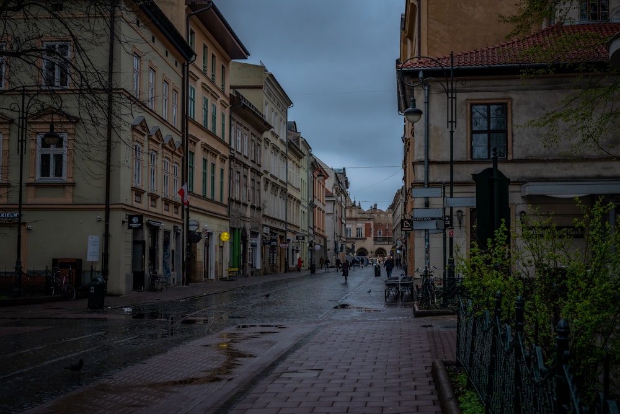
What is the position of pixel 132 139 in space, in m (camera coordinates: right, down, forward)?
(-6.89, -2.63, 29.14)

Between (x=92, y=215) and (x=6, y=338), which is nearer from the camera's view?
(x=6, y=338)

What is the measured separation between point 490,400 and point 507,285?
101 centimetres

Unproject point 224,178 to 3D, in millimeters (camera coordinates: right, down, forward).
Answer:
(-5316, -1785, 46531)

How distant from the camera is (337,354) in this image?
11.3 m

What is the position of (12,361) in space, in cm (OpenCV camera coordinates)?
(-440, 228, 1110)

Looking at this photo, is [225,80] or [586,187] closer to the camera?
[586,187]

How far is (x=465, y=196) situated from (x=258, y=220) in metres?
31.7

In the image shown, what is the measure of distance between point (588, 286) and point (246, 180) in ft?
157

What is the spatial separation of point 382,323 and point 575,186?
1186 centimetres

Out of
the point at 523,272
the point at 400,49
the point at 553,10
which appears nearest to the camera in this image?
the point at 523,272

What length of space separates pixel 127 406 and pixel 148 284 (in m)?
23.7

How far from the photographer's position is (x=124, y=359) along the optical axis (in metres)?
11.3

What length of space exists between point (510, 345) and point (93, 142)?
23.3 m

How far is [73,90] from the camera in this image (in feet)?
49.4

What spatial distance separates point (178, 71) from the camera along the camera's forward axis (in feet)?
119

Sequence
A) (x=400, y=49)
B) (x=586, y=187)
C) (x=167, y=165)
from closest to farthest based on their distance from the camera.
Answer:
(x=586, y=187)
(x=167, y=165)
(x=400, y=49)

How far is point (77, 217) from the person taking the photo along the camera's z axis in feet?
92.2

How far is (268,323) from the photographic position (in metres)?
17.2

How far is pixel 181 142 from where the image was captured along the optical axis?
1452 inches

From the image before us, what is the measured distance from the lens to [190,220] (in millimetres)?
37938

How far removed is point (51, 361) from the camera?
1109 centimetres

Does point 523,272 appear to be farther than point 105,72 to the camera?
No
